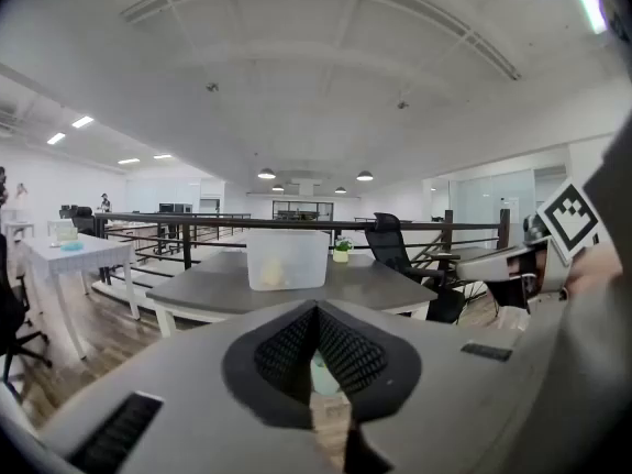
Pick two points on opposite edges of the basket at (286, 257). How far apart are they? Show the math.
Actual size: about 33.3 cm
Edges: (246, 260), (326, 260)
Apparent size = 326 - 246 = 80 px
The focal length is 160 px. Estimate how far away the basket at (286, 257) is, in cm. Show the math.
Depth = focal length * actual size / apparent size = 160 * 33.3 / 80 = 66.6 cm
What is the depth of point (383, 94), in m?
2.567
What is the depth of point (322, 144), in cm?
459.4
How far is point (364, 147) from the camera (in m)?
4.589
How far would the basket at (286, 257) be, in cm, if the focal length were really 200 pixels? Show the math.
Depth = focal length * actual size / apparent size = 200 * 33.3 / 80 = 83.2 cm
